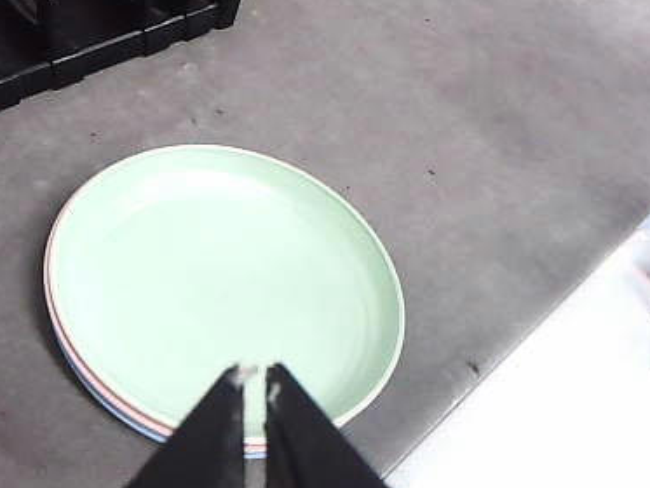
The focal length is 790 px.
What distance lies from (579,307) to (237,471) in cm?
52.3

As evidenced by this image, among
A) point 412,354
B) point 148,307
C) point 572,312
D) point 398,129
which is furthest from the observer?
point 398,129

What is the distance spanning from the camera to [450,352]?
0.517 meters

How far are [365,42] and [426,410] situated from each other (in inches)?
13.14

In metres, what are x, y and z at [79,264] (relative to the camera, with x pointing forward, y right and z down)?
(0.442, -0.140, 0.012)

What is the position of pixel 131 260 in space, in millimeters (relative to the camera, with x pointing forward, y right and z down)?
(465, -115, 10)

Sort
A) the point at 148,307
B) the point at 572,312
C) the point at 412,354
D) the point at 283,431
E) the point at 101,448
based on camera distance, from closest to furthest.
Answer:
the point at 283,431
the point at 101,448
the point at 148,307
the point at 412,354
the point at 572,312

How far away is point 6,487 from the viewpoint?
37.7cm

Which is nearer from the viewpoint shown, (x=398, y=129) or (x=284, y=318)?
(x=284, y=318)

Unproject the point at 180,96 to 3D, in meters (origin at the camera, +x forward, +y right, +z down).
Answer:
(0.567, -0.106, -0.108)

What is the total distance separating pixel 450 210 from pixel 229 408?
50.1 cm

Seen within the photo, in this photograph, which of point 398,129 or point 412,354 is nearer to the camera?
point 412,354

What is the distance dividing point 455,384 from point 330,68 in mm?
278

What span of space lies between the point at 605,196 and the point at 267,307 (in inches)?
12.79

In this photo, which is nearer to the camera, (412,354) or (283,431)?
(283,431)

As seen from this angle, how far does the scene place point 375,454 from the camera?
458 mm

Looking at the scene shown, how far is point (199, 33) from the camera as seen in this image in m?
0.610

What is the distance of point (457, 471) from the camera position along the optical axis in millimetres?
477

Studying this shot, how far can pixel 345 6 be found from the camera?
27.51 inches

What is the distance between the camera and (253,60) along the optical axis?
616 millimetres

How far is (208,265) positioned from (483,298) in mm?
193

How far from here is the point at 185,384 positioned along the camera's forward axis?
434 mm

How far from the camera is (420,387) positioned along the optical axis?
494 millimetres
